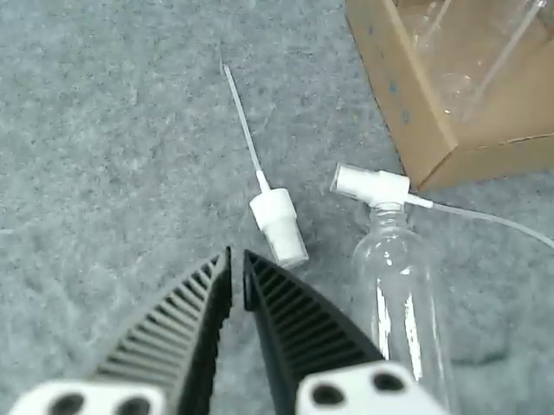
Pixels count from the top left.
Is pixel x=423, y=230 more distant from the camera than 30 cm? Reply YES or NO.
NO.
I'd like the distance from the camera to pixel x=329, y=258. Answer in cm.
22.7 cm.
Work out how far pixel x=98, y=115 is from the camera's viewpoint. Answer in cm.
26.7 cm.
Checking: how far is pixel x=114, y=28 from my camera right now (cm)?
29.8 cm.
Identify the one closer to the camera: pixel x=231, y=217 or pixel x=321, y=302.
Pixel x=321, y=302.
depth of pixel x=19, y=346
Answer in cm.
21.1 cm.
